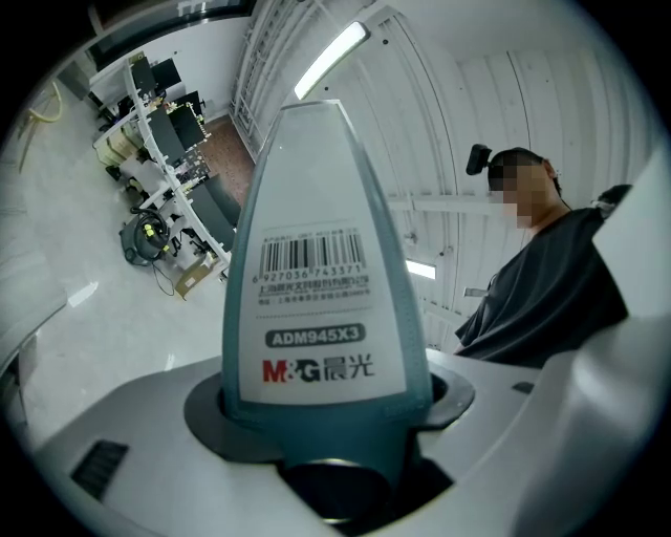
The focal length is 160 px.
[INFO] measured distance the surface at <404, 152> to the surface at <442, 302>: 271 cm.
[INFO] measured distance the surface at <206, 203> to the surface at <219, 207>: 17 cm.
[INFO] measured distance the surface at <401, 212> to the surface at <411, 252>: 77 cm.
[INFO] which nearer the surface at <219, 207> or the surface at <401, 212>: The surface at <219, 207>.
